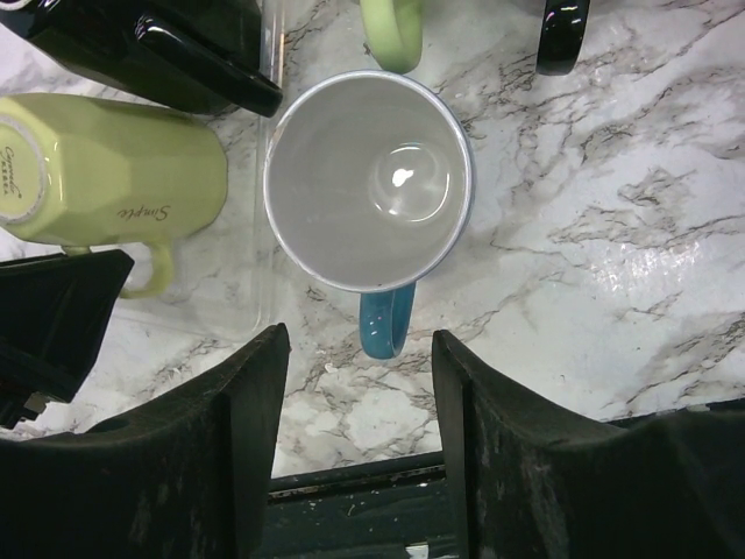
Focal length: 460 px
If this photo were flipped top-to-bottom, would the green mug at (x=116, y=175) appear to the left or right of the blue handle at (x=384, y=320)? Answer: Left.
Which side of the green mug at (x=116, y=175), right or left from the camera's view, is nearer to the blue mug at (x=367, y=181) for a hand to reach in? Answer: Right.
